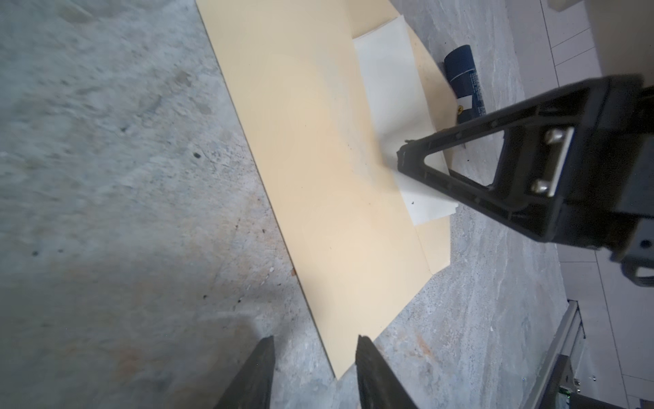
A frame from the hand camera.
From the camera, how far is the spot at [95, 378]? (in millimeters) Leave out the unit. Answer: 71
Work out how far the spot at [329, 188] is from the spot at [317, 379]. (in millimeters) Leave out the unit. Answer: 95
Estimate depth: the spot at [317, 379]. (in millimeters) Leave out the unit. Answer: 116
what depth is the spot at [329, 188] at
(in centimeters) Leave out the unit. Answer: 13.5
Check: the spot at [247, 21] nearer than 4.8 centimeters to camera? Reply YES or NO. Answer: NO
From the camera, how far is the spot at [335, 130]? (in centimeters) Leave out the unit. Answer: 14.3
